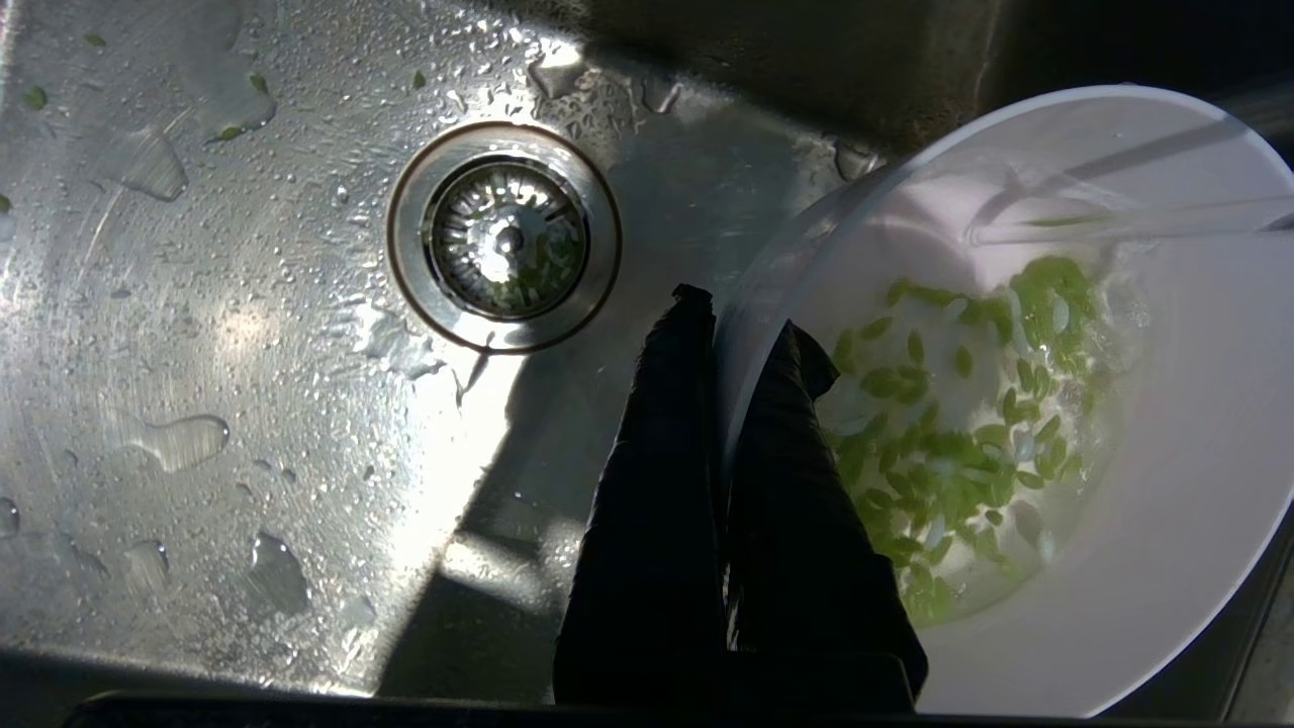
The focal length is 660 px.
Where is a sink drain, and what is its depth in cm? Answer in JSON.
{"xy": [505, 223], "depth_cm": 34.8}
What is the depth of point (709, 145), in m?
0.35
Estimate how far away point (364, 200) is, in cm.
33.5
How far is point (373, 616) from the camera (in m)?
0.37
